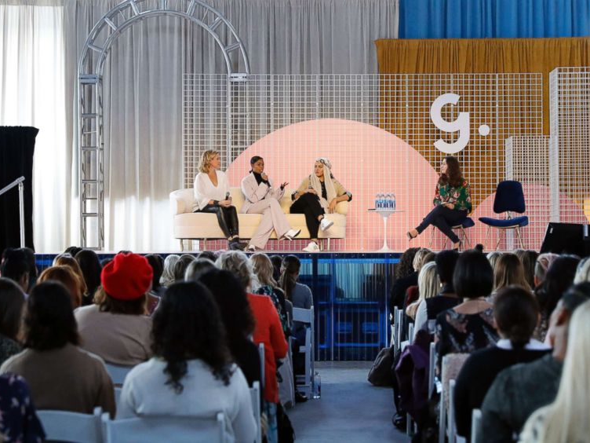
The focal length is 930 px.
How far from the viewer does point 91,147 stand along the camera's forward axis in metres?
11.2

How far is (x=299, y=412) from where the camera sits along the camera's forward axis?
5966mm

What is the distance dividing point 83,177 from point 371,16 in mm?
4408

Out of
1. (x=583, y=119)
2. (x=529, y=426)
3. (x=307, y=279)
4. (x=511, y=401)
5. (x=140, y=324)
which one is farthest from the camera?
(x=583, y=119)

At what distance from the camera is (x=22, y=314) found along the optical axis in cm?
306

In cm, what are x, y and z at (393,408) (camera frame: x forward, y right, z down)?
(607, 64, 122)

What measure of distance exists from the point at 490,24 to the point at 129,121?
5.06m

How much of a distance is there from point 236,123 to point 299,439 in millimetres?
7863

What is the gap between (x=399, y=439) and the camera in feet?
17.0

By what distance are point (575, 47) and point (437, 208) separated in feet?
11.5

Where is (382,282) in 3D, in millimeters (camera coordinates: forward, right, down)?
(8606, 808, 561)

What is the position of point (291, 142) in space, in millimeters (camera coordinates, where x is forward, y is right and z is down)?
(12131, -45, -1023)

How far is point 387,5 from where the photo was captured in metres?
12.7

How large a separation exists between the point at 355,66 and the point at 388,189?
1.99 m

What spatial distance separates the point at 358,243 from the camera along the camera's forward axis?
11881mm

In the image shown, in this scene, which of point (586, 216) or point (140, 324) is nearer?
point (140, 324)

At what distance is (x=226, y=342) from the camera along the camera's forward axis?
3183 millimetres

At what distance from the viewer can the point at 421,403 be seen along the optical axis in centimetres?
442

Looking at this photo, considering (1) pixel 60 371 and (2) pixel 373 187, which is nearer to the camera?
(1) pixel 60 371

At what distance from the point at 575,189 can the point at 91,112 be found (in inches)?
253

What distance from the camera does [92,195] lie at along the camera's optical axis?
1257cm

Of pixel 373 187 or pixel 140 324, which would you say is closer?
pixel 140 324

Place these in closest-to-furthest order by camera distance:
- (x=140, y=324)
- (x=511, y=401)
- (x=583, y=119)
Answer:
(x=511, y=401) < (x=140, y=324) < (x=583, y=119)
